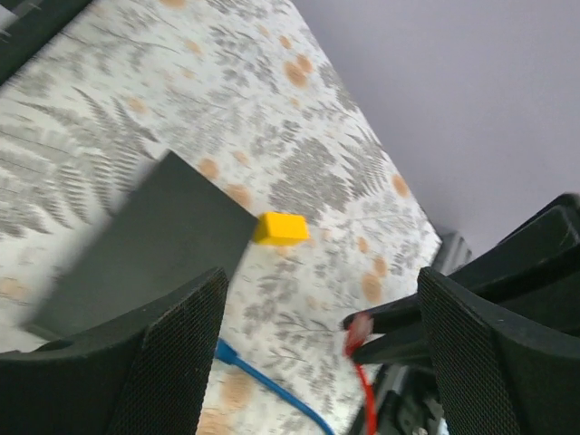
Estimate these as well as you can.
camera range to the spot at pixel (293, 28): 584 millimetres.
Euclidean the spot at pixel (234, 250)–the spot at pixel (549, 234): 233 millimetres.
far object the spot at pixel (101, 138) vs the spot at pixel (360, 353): The spot at pixel (101, 138).
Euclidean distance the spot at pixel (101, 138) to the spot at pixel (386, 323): 261 millimetres.
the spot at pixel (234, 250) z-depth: 329 millimetres.
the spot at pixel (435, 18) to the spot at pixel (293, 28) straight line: 216 millimetres.
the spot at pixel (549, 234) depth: 162 millimetres.
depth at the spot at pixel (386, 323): 192 millimetres.
